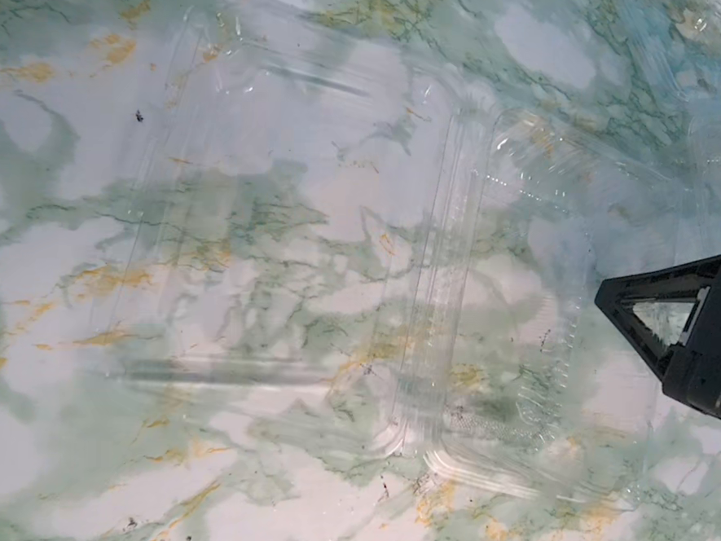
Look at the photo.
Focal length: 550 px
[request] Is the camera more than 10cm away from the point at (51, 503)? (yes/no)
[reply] yes
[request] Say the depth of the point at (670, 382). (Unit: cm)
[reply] 22.9cm
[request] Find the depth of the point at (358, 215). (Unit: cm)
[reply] 28.7cm
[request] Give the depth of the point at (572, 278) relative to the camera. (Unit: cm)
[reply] 34.5cm
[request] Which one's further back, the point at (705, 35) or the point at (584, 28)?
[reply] the point at (705, 35)
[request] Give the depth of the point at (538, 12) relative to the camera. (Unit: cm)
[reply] 36.0cm
